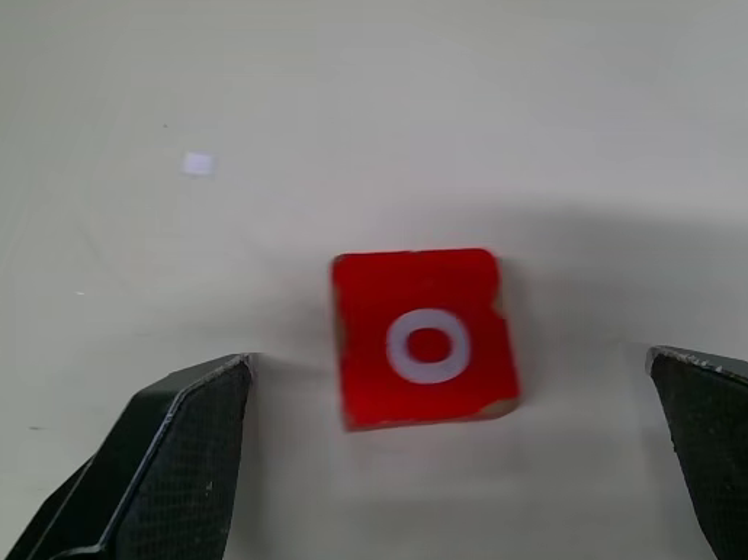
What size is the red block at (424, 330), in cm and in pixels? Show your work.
Physical span ≈ 3.1 cm
Edges: (418, 251), (433, 421)
Span in the image = √((433 − 418)² + (421 − 251)²) = 171 px
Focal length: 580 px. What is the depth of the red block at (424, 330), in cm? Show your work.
Distance = focal length × physical span ÷ span in the image = 580 × 3.1 ÷ 171 = 10.5 cm
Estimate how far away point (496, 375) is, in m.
0.10
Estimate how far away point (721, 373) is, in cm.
8.0
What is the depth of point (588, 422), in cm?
10.4
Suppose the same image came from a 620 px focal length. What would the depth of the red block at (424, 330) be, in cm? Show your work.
Distance = focal length × physical span ÷ span in the image = 620 × 3.1 ÷ 171 = 11.2 cm
